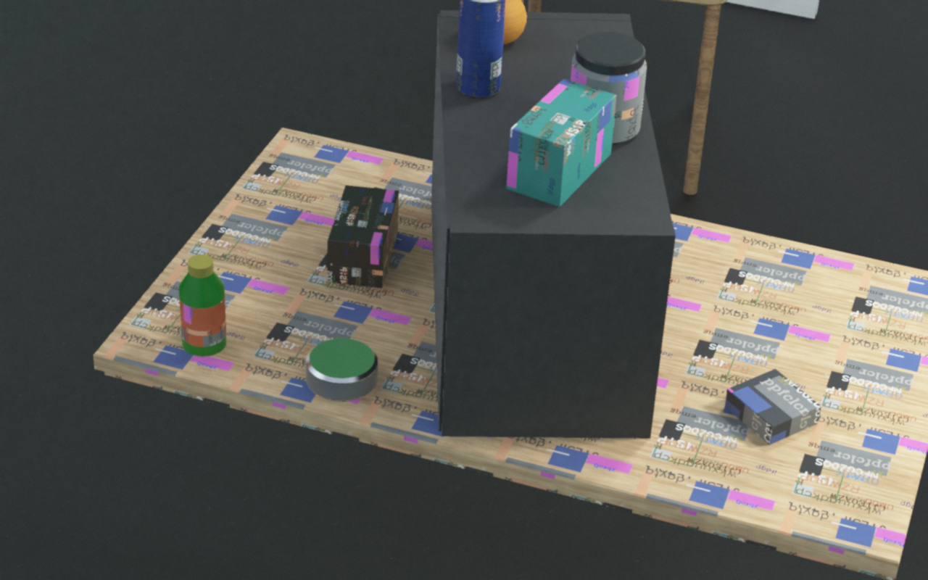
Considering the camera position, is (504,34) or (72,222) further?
(72,222)

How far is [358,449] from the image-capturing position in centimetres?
335.4

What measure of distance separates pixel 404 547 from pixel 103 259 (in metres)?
0.964

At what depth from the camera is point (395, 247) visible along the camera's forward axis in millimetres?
2588

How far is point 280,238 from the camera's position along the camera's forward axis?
259.4cm

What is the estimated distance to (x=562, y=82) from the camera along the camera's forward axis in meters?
2.228

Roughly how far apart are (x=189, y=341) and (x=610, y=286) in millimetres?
539

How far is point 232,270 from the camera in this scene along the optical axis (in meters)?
2.534

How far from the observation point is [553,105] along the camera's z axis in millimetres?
2186

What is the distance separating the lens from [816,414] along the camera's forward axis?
2.318 m

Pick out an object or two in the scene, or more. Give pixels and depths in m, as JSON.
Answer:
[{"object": "can", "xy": [341, 370], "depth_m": 2.321}, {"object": "box", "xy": [560, 142], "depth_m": 2.124}]

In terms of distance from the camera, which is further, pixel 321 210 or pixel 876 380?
pixel 321 210

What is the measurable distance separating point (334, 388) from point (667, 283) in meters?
0.419

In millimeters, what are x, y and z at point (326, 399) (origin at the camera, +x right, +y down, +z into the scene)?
(-162, 128, 2329)

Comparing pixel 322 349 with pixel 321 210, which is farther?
pixel 321 210

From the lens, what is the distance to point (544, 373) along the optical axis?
7.331 feet

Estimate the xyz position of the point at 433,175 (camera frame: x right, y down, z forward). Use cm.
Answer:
(-4.1, -15.1, 261.1)

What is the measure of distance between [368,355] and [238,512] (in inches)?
37.39
